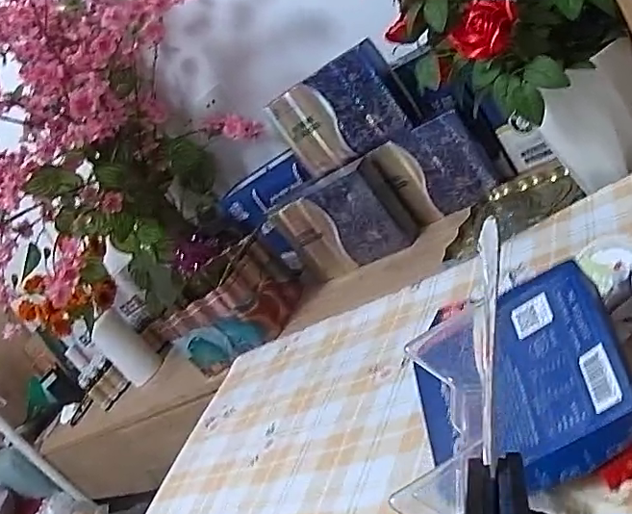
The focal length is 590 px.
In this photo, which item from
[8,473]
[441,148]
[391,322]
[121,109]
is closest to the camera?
[391,322]

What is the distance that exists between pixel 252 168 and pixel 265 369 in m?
0.57

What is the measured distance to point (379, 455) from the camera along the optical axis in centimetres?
52.2

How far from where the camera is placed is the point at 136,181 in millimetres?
1228

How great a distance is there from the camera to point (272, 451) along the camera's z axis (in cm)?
66.2

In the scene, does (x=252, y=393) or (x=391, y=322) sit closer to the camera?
(x=391, y=322)

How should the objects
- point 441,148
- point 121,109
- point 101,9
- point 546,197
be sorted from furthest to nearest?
point 121,109
point 101,9
point 441,148
point 546,197

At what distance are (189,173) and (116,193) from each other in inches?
8.15

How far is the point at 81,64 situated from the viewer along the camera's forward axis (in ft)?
3.31

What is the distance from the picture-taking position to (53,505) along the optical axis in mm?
1439

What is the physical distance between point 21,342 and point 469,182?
183.6 centimetres

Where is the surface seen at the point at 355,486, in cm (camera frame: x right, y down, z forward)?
(2.9, 20.5, 50.7)

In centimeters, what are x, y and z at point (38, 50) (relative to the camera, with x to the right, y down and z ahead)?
(-58.0, -41.4, 105.2)

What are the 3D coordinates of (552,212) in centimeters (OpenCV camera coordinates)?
(31.7, -6.5, 75.9)

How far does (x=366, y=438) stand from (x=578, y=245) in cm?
30.5

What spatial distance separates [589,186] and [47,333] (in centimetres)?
184.4

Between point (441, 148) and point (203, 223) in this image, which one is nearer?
point (441, 148)

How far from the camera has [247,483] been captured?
0.64 meters

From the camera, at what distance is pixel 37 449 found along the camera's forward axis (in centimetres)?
178.9

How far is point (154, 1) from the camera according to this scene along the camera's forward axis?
3.174 ft

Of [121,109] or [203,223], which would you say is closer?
[121,109]

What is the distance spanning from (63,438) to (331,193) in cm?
122.0

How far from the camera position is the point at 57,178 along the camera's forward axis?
1.20 m
